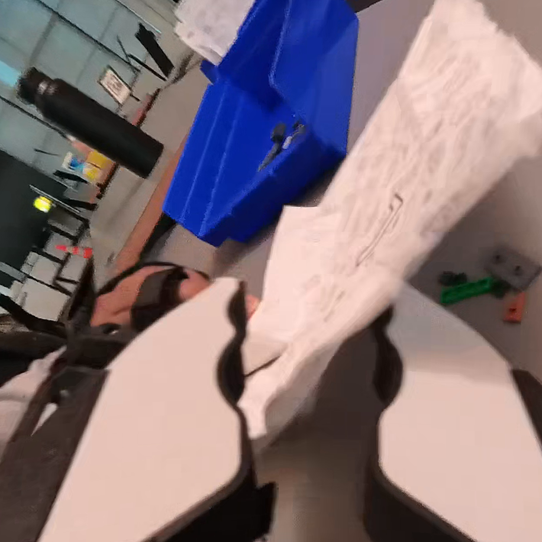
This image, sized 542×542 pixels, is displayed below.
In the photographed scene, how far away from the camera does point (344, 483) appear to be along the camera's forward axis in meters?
0.262

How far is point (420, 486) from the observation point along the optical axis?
2.60 inches

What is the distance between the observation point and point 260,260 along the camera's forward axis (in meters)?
0.528

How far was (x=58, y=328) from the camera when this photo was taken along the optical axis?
465.9 cm

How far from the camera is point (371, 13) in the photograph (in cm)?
60.2

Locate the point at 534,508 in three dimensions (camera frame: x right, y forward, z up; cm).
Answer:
(3.7, 6.2, -3.4)

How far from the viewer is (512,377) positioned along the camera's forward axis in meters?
0.086

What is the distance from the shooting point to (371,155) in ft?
0.424

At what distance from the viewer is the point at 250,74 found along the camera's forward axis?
0.718 m

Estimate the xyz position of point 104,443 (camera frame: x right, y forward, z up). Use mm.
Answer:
(-27, 78, -28)

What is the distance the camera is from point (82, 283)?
159.3cm
